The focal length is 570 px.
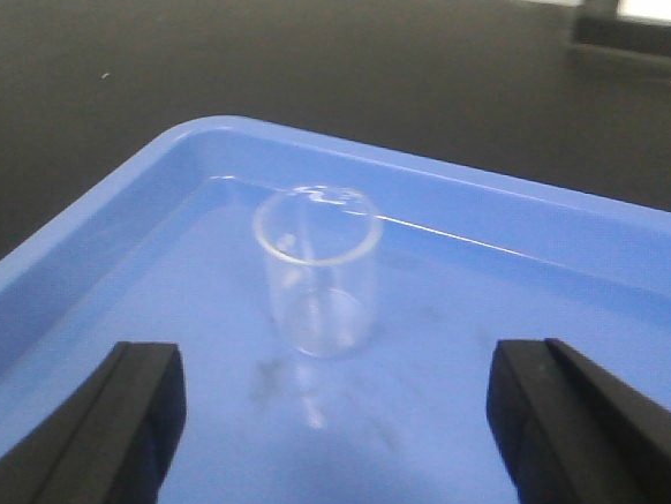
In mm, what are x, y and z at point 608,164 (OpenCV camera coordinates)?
(168, -54, 356)

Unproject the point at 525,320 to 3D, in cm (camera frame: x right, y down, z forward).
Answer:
(8.6, 3.1, 26.2)

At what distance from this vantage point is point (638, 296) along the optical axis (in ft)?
0.879

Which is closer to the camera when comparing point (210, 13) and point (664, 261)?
point (664, 261)

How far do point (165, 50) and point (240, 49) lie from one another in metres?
0.061

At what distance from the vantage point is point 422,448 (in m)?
0.221

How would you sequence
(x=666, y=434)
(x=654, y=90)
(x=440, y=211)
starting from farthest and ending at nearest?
1. (x=654, y=90)
2. (x=440, y=211)
3. (x=666, y=434)

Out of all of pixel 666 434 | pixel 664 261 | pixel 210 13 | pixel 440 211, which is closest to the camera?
pixel 666 434

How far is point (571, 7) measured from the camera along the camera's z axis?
1.803ft

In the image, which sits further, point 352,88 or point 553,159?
point 352,88

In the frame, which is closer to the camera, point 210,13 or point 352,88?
point 352,88

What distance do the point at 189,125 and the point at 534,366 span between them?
0.914 ft

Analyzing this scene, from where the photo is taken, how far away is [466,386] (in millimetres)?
238

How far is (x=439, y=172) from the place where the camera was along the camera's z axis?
0.296 meters

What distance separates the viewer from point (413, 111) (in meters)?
0.406

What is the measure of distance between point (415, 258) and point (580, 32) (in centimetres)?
31.2

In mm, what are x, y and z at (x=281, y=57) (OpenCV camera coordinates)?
(-44, -160, 465)

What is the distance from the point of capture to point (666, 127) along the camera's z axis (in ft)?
1.268

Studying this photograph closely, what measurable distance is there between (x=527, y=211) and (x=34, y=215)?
0.261m

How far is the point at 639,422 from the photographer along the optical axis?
0.080 m

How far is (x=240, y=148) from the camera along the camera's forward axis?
33.5 cm

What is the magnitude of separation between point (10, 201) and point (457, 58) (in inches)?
13.45

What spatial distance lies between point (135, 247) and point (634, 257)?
0.243m
